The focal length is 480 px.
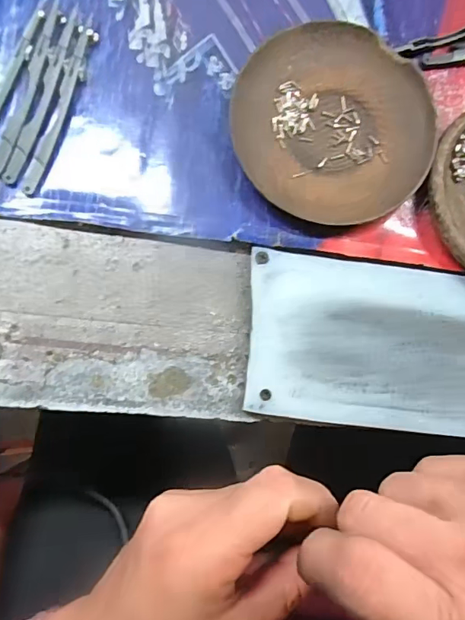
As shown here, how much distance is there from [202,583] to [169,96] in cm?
25.5

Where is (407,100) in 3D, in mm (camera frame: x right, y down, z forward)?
(102, -119, 283)

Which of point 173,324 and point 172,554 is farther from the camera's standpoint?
point 173,324

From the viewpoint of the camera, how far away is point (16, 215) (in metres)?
0.281

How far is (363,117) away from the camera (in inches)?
11.36

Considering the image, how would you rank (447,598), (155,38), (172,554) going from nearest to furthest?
(447,598)
(172,554)
(155,38)

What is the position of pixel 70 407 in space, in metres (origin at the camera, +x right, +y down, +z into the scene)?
(-0.088, 0.055, 0.265)

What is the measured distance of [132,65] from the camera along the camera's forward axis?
0.970 feet

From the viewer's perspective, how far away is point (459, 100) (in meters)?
0.298

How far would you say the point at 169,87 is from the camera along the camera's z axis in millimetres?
293

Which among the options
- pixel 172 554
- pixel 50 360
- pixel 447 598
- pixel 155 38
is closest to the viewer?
pixel 447 598

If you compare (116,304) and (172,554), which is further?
(116,304)

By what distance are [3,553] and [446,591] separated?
445 mm

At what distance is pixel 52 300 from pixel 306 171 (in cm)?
16.0

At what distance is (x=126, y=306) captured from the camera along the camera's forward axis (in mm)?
276

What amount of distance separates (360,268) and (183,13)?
18.1 cm

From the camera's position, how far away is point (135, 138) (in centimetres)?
28.9

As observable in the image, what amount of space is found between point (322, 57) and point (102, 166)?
14.1cm

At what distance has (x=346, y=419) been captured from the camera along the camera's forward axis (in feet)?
0.851

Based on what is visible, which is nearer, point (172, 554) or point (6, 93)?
point (172, 554)

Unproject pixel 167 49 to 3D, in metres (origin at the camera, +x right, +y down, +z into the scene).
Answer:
(-0.035, -0.147, 0.297)

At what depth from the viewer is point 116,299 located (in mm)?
276

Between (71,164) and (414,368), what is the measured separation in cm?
22.5
